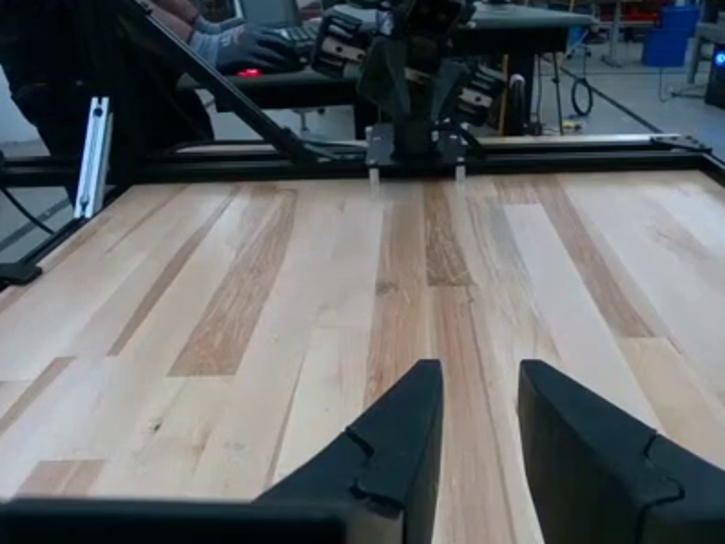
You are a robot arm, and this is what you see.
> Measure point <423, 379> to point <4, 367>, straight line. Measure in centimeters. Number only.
42.7
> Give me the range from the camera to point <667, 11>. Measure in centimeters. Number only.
444.5
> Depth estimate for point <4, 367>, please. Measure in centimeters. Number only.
43.1
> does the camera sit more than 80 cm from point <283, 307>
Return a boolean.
false
